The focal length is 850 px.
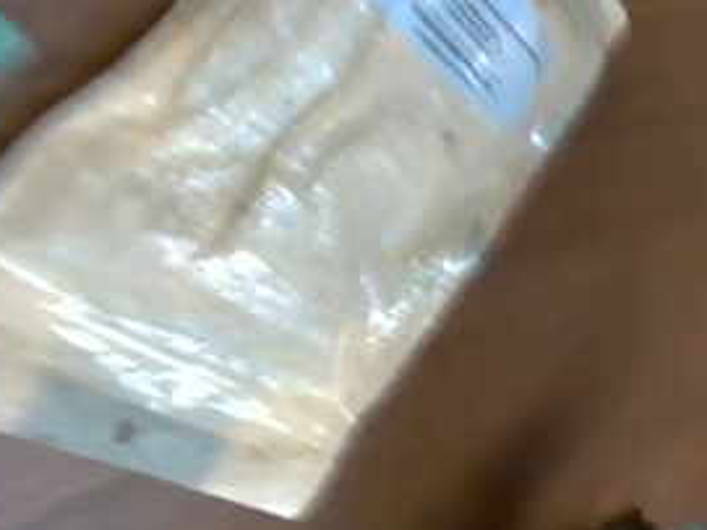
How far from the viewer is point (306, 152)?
0.837ft

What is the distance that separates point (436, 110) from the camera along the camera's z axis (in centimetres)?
26.4

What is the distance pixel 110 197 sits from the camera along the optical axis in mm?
247

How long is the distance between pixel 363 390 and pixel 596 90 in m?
0.147

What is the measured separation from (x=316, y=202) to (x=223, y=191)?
0.091 feet

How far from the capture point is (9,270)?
247mm

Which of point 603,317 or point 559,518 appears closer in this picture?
point 603,317

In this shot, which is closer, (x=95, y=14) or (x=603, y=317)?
(x=95, y=14)

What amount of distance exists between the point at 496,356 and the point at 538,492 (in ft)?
0.401

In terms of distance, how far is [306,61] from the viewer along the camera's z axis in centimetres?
24.2

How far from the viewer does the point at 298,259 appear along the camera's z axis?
272 millimetres

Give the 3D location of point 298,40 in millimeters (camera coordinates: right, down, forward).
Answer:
(-13, -60, 238)

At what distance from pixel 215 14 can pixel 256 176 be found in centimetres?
4.4

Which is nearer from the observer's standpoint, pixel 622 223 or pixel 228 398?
pixel 228 398

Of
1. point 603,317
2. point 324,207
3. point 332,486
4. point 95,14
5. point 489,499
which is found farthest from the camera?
point 489,499

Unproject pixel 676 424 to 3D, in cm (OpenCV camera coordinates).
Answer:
(20.2, 10.0, 50.3)

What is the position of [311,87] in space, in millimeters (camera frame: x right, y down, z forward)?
(-10, -49, 246)

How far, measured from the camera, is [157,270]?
0.260 m

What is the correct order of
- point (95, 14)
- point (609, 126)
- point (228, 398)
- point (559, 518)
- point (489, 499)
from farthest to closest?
1. point (559, 518)
2. point (489, 499)
3. point (609, 126)
4. point (228, 398)
5. point (95, 14)

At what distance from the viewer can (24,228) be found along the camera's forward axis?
0.244 m

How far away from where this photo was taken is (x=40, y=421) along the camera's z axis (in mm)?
262

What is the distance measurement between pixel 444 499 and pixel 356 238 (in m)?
0.197
